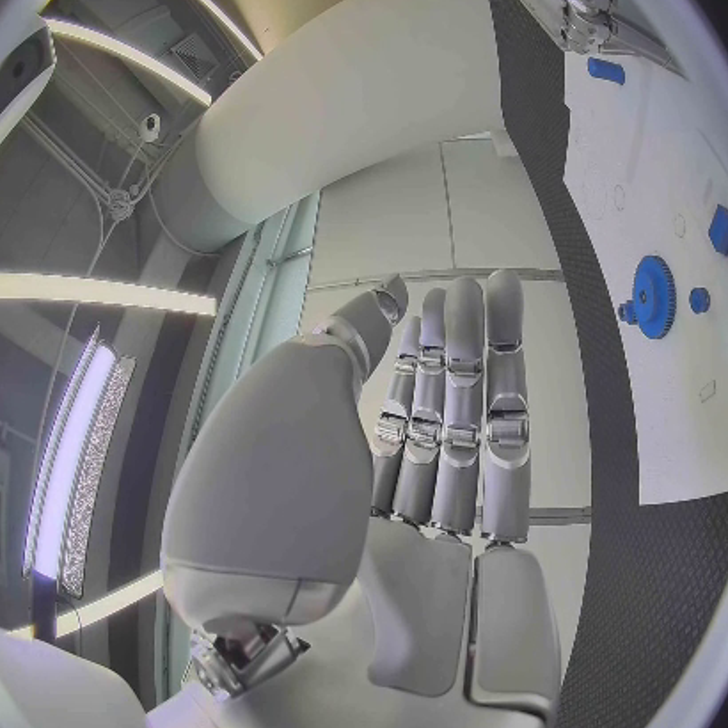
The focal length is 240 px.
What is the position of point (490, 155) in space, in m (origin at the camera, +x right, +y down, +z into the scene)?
(0.883, -1.142, 1.312)

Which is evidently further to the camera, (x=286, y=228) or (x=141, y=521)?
(x=286, y=228)

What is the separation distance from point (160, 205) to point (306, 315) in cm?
121.2

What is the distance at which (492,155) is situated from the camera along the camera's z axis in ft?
4.28

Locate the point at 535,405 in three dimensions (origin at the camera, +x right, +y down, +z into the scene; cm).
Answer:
(74.1, 13.5, 89.3)

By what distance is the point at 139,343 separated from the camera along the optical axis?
1094 mm

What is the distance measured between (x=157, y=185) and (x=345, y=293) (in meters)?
1.46

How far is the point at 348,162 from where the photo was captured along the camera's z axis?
3.541 feet

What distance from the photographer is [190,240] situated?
135.8 centimetres

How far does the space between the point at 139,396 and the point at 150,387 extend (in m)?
0.09

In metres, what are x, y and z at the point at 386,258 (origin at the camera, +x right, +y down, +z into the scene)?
(0.129, -0.481, 1.326)

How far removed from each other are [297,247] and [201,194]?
2.767 feet

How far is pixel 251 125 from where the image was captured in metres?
0.89

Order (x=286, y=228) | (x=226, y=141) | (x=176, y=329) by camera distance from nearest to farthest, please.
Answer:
(x=226, y=141) < (x=176, y=329) < (x=286, y=228)

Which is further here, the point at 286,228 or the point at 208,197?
the point at 286,228

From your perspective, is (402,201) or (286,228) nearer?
(402,201)

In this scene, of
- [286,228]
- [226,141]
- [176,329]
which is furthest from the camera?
[286,228]

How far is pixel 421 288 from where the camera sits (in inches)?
46.65

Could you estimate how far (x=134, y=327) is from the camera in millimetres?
1058

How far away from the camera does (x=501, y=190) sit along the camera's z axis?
1203mm

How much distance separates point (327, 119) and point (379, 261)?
0.66 m

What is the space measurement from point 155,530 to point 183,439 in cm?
53.9

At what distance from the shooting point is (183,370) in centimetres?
131.8
